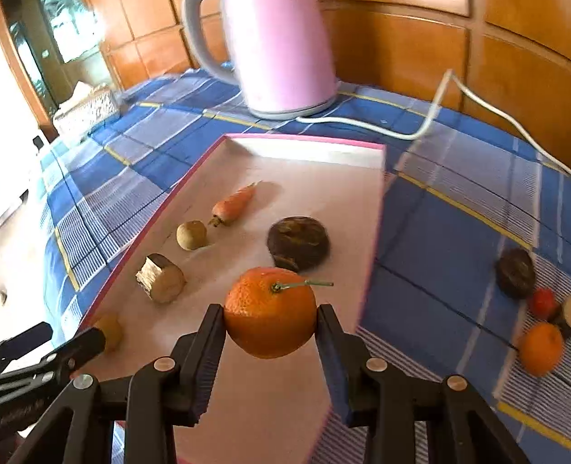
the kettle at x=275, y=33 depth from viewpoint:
280 mm.
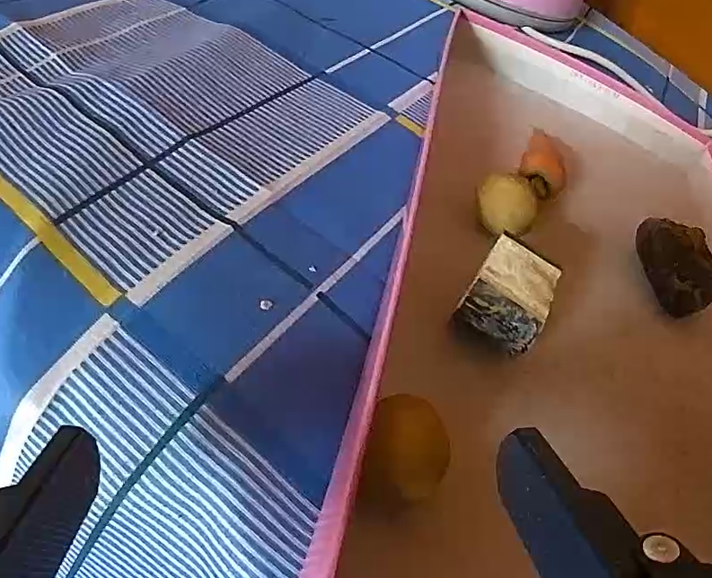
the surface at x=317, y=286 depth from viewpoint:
170 mm.
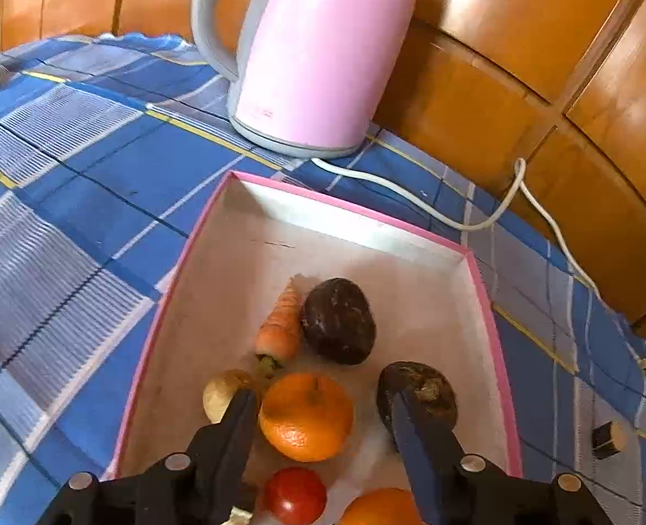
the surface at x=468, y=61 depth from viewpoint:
339 mm.
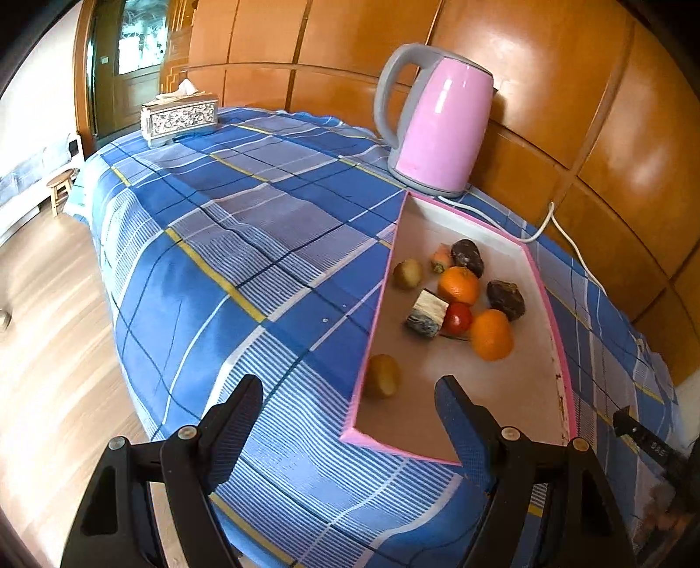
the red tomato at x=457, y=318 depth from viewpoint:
197 mm.
